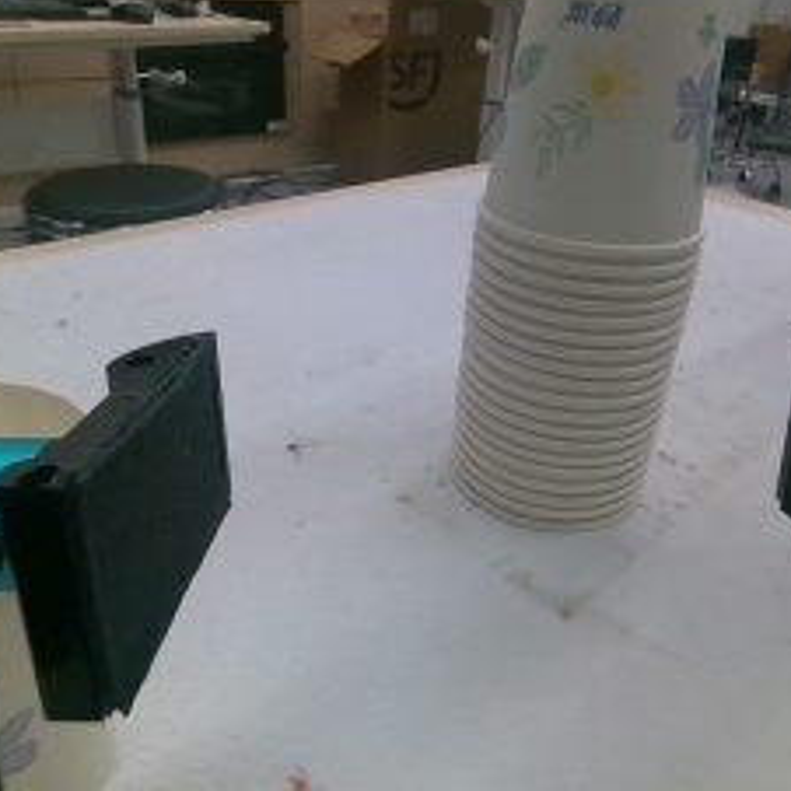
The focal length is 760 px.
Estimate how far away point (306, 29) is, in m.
2.758
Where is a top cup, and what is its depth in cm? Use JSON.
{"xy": [600, 166], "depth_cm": 20.6}
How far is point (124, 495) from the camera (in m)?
0.074
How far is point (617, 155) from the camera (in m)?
0.204
